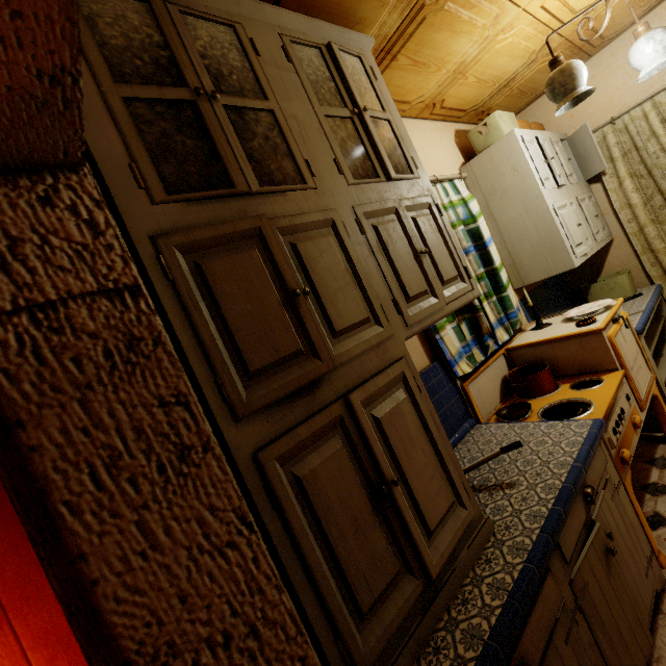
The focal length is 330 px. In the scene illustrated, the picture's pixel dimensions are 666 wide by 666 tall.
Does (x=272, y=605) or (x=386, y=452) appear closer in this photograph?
(x=272, y=605)

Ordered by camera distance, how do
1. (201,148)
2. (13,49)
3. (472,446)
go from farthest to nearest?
(472,446)
(201,148)
(13,49)

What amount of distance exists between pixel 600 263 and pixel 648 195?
0.69 m

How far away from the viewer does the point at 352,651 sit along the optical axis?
31.1 inches

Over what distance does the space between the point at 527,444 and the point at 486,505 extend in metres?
0.44

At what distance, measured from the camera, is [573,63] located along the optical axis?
1.78 metres

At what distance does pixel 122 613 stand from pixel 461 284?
147 centimetres

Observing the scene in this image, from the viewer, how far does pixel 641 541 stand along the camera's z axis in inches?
58.6

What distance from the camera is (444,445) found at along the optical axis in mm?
1141

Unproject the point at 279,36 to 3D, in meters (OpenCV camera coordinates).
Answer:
(-0.19, -1.07, 1.21)

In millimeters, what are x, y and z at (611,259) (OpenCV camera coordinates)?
(2784, -734, 3330)

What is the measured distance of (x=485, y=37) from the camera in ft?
6.72

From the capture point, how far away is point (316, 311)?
1000 mm

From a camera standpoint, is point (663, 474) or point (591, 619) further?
point (663, 474)

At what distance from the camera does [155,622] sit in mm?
476

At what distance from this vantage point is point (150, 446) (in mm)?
525

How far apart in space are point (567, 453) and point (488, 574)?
0.67 meters

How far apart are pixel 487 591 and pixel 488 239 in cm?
225

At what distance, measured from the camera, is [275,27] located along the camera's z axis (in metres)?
1.21

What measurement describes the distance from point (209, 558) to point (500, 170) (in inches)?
119

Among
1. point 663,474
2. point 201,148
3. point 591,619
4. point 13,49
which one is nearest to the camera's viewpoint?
point 13,49

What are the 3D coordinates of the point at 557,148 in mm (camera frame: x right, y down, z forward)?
(1957, -1612, 2906)

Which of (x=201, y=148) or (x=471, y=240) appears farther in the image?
(x=471, y=240)
